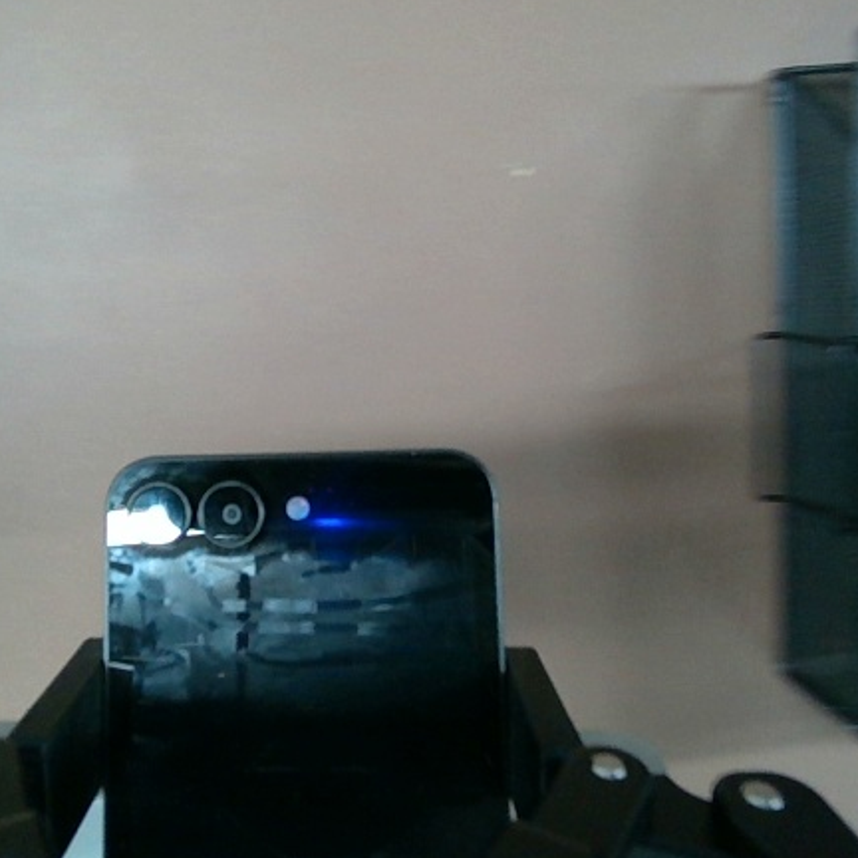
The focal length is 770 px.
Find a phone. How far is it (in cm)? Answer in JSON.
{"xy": [308, 654], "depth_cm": 14.4}
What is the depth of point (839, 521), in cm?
36.7
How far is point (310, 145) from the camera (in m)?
0.37
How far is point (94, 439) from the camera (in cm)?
37.7
